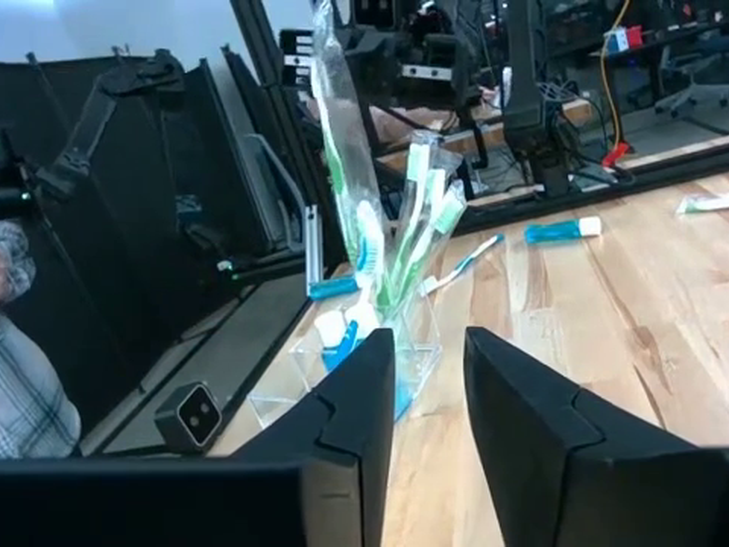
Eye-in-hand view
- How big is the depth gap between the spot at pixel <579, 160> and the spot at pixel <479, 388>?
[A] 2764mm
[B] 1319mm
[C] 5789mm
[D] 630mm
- [D]
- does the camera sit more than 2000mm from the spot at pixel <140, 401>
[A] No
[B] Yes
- [B]
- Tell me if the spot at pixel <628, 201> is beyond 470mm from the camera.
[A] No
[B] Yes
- [B]
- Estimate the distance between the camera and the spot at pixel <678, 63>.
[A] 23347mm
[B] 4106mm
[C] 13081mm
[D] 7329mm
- [B]
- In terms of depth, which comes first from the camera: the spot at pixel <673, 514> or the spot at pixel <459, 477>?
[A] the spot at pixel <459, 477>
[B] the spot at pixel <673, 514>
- [B]
